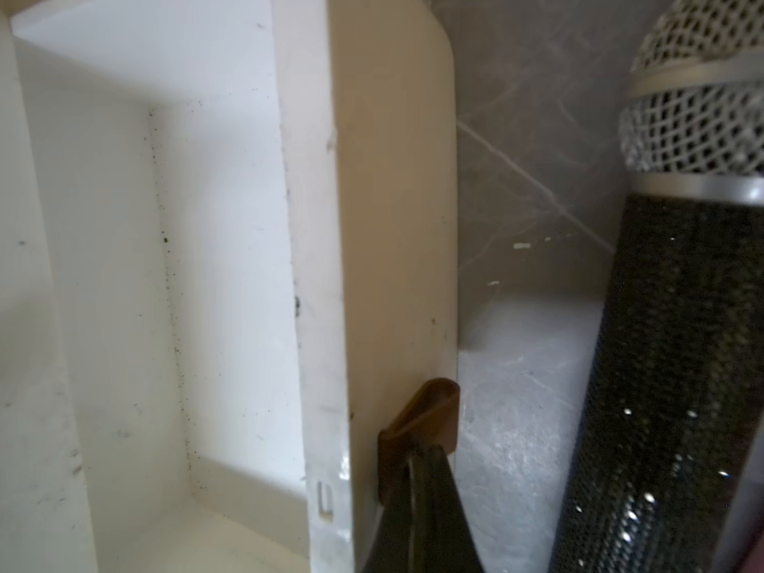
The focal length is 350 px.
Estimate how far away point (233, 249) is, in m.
0.18
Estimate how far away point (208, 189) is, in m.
0.18
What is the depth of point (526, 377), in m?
0.14
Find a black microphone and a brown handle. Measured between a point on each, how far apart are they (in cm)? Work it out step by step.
Black microphone: pixel (702, 331), depth ~ 7.9 cm
Brown handle: pixel (420, 412), depth ~ 10.6 cm
Difference in the image plane ~ 6.9 cm
Depth difference = 10.6 - 7.9 = 2.7 cm
Total distance = sqrt(difference in the image plane**2 + depth difference**2) = sqrt(6.9**2 + 2.7**2) = 7.4 cm
